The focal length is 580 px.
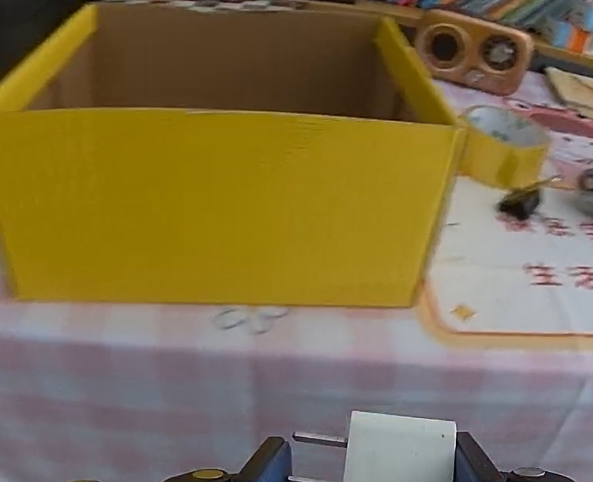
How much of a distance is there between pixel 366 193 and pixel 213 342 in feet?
0.36

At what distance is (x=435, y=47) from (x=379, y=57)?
25.9 centimetres

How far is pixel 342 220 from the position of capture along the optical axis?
29.0cm

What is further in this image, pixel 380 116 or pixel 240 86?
pixel 240 86

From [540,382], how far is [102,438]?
0.907ft

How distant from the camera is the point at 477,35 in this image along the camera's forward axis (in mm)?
626

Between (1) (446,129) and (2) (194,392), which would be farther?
(2) (194,392)

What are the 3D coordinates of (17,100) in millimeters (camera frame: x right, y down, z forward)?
(-153, -79, 282)

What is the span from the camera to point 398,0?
821 mm

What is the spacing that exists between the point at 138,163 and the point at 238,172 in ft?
0.16

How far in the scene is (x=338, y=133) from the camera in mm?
259

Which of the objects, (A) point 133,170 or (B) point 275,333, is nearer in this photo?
(A) point 133,170

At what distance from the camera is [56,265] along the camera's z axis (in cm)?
29.5

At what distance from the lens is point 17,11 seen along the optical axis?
2.120 ft

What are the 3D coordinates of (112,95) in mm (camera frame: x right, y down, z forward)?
(-154, -123, 454)

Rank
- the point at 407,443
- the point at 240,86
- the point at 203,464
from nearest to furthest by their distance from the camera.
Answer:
1. the point at 407,443
2. the point at 203,464
3. the point at 240,86

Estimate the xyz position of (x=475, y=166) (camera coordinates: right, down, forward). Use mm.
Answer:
(149, -65, 468)

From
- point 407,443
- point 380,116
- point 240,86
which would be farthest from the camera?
point 240,86

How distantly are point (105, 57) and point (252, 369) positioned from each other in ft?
0.94

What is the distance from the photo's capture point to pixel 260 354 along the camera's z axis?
297 millimetres

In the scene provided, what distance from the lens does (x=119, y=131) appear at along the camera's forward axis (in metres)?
0.25

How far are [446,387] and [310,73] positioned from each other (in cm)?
27.1

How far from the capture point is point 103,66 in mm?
437
